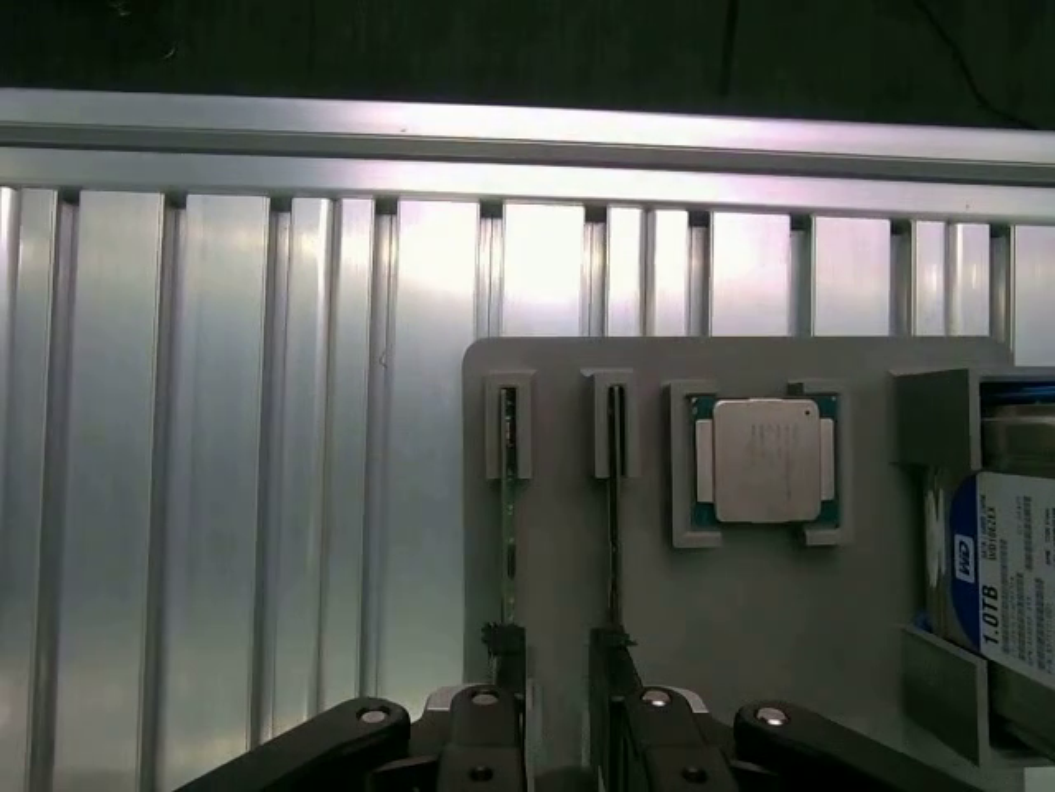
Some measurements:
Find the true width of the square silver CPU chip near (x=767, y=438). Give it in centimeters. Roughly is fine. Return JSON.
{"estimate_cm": 4}
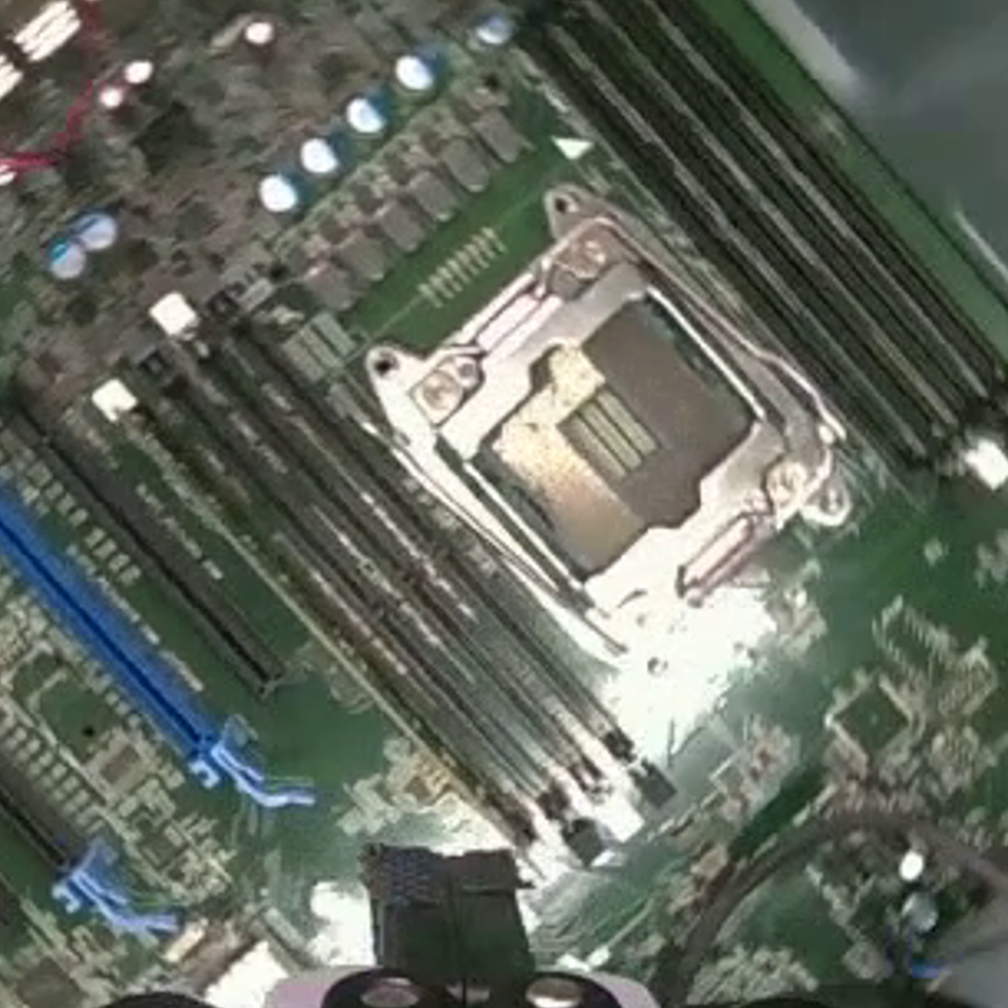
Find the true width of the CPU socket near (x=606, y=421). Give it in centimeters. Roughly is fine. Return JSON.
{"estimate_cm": 8}
